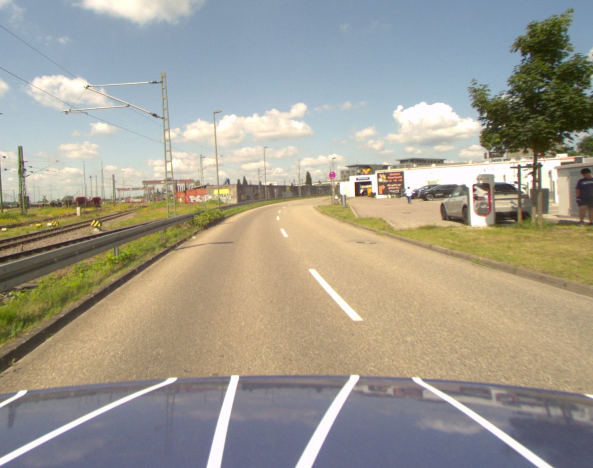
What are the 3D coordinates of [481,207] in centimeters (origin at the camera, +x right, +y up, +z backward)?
(628, 99, -1375)

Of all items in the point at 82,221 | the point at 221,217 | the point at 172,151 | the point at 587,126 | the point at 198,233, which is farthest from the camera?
the point at 82,221

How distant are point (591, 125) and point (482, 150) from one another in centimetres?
221

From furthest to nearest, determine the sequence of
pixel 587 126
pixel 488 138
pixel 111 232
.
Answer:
pixel 111 232
pixel 488 138
pixel 587 126

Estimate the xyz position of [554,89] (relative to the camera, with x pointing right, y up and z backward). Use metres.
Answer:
(6.20, 3.60, -9.68)

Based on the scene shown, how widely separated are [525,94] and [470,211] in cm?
389

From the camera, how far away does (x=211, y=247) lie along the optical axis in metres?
11.4

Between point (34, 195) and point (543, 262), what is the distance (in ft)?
161

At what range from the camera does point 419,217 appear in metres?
21.2

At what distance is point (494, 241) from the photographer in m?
10.3

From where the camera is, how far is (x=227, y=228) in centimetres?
1714

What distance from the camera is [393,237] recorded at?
1295 cm

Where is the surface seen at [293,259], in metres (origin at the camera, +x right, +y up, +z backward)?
(-0.18, -0.65, -9.35)

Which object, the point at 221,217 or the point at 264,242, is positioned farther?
the point at 221,217

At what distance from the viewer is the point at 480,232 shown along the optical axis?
12.3m

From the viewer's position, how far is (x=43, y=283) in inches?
173

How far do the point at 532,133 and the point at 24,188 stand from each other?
47796 millimetres

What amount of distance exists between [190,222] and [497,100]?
12246 millimetres

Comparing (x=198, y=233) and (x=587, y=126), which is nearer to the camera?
(x=587, y=126)

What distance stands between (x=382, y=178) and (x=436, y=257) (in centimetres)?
5150

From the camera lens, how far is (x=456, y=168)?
2227 inches

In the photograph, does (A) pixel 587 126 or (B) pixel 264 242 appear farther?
(B) pixel 264 242

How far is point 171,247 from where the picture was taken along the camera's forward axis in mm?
9853
